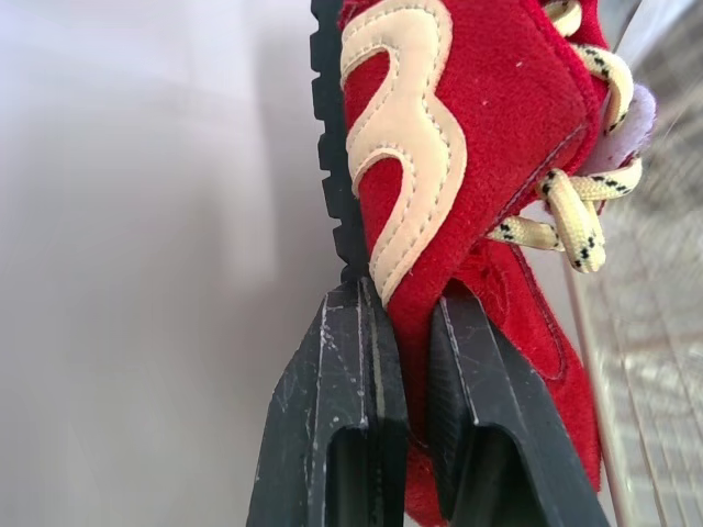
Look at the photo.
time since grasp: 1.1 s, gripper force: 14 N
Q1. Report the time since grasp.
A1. The time since grasp is 1.1 s.

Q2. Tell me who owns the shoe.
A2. Can't tell from the photo.

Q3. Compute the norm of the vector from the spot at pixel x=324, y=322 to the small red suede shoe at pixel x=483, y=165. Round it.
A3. The actual distance between the spot at pixel x=324, y=322 and the small red suede shoe at pixel x=483, y=165 is close to 4 cm.

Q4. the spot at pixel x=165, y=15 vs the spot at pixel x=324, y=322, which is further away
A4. Of the spot at pixel x=165, y=15 and the spot at pixel x=324, y=322, the one with the larger depth is the spot at pixel x=165, y=15.

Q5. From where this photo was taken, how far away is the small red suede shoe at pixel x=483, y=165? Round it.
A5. From the viewpoint of this photo, the small red suede shoe at pixel x=483, y=165 is 7 cm away.

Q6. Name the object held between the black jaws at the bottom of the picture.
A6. It is a red shoe with a cream wavy patch and laces.

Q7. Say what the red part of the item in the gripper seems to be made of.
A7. It seems to be made of suede or a similar fuzzy material.

